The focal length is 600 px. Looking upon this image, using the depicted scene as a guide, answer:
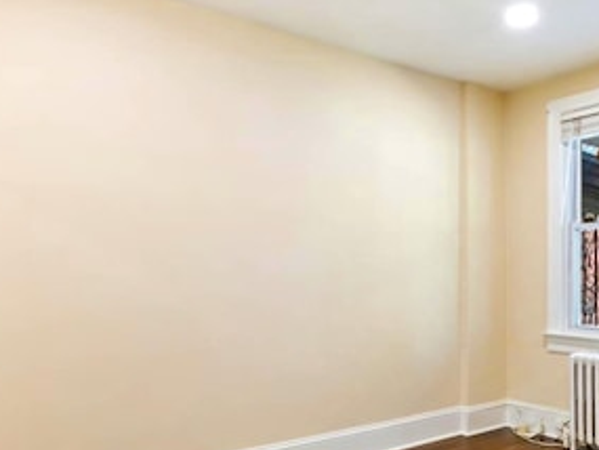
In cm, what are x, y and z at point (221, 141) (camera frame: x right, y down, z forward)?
(-41, -46, 365)

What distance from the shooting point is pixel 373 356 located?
4.07 meters

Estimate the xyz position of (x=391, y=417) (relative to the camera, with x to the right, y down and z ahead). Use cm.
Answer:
(66, 136, 411)

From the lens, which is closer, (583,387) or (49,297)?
(49,297)

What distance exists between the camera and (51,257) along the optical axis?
3.16 metres

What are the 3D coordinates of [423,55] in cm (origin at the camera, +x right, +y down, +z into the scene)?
(87, -115, 416)

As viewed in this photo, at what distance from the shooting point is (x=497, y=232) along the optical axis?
4.72m

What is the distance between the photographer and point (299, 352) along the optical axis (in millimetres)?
3797

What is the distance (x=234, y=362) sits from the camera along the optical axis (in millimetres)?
3585

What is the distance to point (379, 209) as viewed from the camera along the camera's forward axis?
4.19 m

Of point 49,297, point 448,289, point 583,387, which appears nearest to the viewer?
point 49,297

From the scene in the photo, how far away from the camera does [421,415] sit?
13.9 ft

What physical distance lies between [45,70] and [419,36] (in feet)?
6.86

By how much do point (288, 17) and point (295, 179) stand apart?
93 centimetres

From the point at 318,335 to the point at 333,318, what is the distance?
0.15 m

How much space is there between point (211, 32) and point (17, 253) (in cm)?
157

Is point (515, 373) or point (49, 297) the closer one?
point (49, 297)

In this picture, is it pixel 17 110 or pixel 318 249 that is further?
pixel 318 249

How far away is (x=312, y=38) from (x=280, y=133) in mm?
662

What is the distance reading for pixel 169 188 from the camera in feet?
11.4

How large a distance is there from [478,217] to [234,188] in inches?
79.6

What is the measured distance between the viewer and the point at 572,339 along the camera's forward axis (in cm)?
414

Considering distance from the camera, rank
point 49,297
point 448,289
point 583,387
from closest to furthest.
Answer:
point 49,297
point 583,387
point 448,289
